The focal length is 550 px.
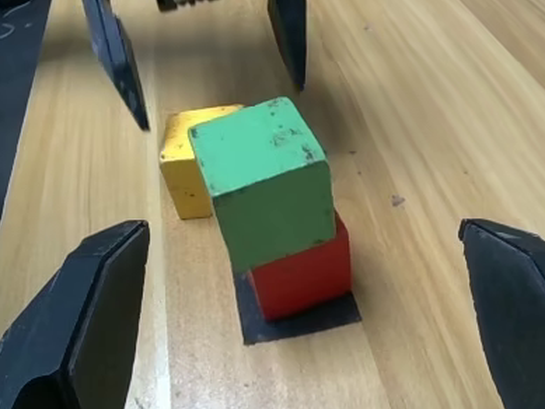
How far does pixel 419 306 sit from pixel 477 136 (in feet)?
0.370

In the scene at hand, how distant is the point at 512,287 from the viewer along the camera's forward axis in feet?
0.333

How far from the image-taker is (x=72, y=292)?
96mm

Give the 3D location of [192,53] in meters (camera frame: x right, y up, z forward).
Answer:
(-0.057, 0.107, 0.394)

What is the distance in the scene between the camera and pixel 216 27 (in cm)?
41.8

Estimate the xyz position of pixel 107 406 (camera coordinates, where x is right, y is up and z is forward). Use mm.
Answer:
(-29, -36, 96)

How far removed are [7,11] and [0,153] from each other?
1.053 m

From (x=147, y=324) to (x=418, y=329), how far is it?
0.113 metres

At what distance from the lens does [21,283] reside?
0.261 m

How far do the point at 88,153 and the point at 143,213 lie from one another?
6.9 centimetres

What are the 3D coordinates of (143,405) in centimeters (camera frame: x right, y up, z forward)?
(-5.0, -7.8, 21.0)

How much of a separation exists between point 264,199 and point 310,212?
0.019 metres

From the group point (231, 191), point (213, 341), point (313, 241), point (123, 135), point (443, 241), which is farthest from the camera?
point (123, 135)

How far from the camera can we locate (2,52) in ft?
6.721

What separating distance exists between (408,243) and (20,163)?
0.233 meters

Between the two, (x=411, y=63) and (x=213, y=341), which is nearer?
(x=213, y=341)

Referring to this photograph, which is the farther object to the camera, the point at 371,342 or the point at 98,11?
the point at 98,11

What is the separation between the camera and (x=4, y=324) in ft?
0.804

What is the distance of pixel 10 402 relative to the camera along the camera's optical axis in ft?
0.244

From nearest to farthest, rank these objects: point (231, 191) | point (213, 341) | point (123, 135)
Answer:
point (231, 191) < point (213, 341) < point (123, 135)

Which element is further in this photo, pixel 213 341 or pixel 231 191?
pixel 213 341

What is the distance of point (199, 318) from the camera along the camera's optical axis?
23.5 centimetres

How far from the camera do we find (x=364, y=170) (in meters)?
0.287
